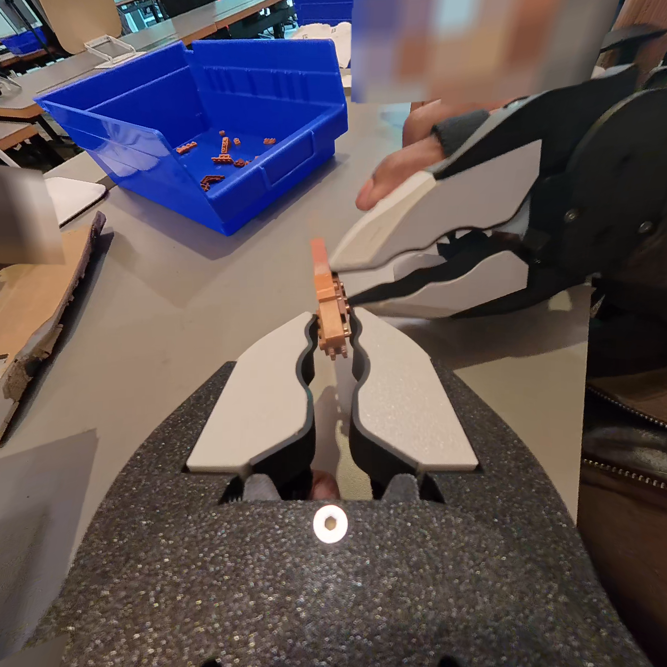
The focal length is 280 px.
Seen from the camera, the blue bin at (151, 144) lies at a depth of twenty-two centimetres.
Along the optical axis, the grey table at (180, 306) lies beyond the spot at (504, 145) by fourteen centimetres.
Measured from the camera, the brown brick assembly at (326, 288) is twelve centimetres away.
The real-world distance between the brown brick assembly at (326, 288) and the spot at (666, 666) is approximately twenty-three centimetres.
The camera's distance to the spot at (361, 248) comes out to twelve centimetres.
